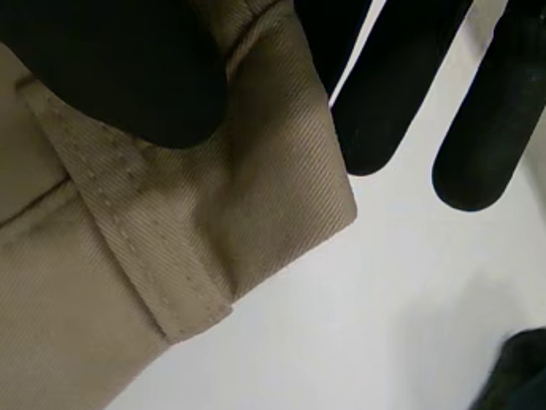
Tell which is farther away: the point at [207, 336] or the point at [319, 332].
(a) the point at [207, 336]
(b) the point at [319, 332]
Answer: b
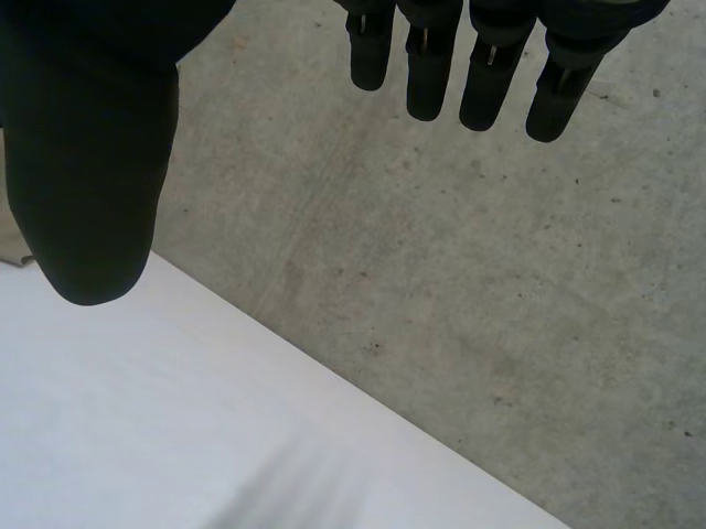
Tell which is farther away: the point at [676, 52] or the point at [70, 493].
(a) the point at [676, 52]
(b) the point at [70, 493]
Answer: a
